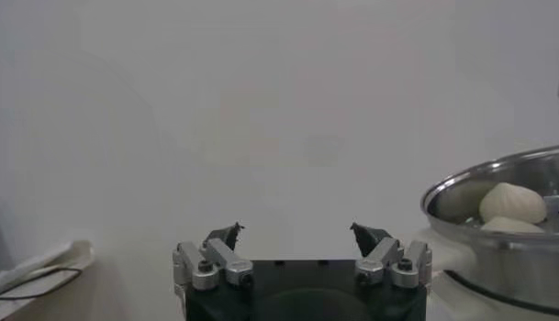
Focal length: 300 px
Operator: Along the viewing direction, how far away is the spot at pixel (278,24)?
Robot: Maybe 61.8 centimetres.
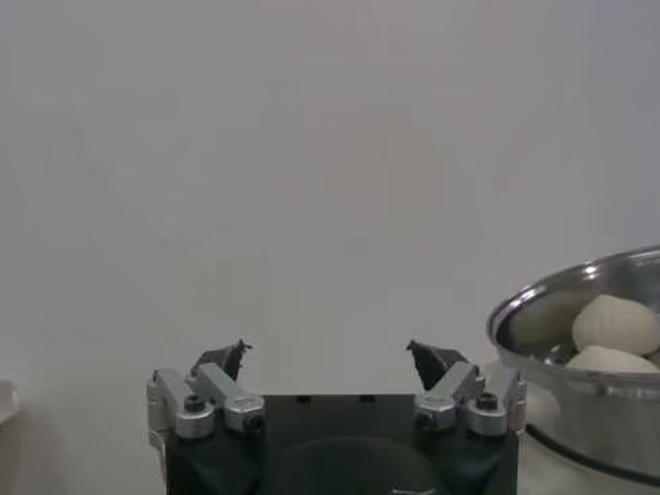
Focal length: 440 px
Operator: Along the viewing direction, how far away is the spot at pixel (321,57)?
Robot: Maybe 62.9 centimetres.
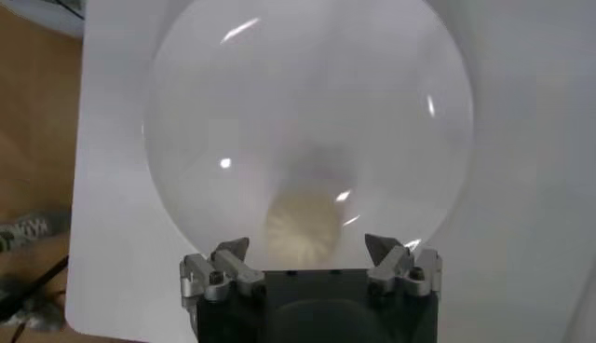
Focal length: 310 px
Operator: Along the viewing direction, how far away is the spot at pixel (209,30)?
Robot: Maybe 27.6 centimetres.
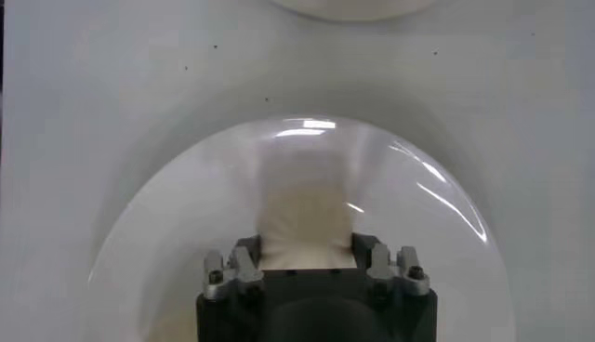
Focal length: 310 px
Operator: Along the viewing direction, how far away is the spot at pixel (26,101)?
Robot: Maybe 23.8 centimetres.
